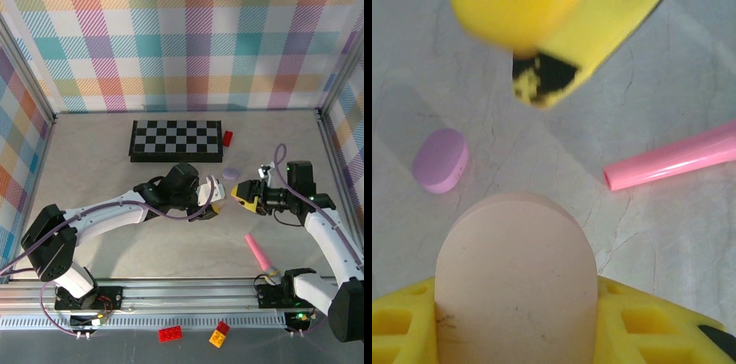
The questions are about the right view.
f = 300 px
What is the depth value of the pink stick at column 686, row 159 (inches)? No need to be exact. The pink stick at column 686, row 159 has a depth from the camera of 9 in.
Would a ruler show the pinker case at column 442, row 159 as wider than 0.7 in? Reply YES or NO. YES.
